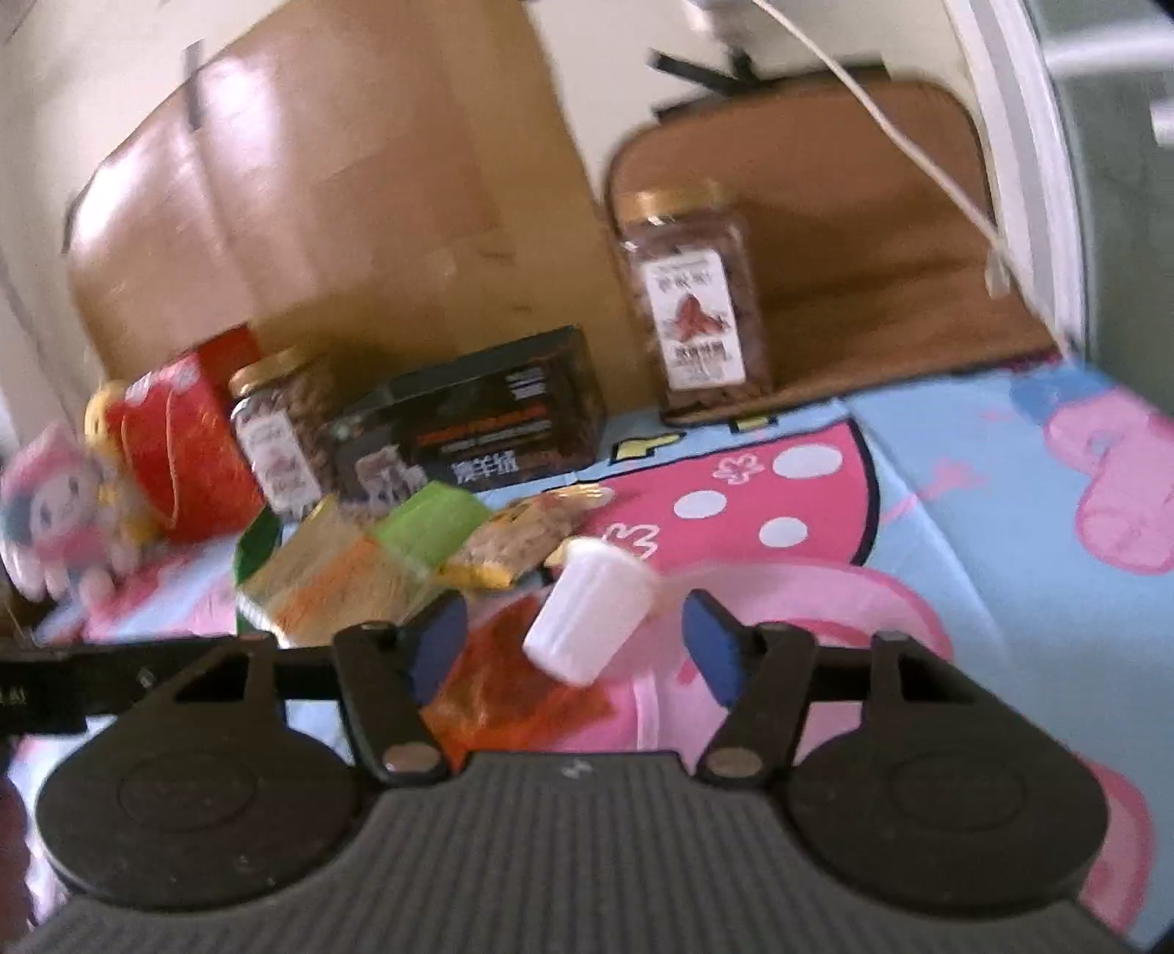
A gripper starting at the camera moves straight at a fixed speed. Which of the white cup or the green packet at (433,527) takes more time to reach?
the green packet

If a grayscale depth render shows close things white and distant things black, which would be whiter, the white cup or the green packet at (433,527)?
the white cup

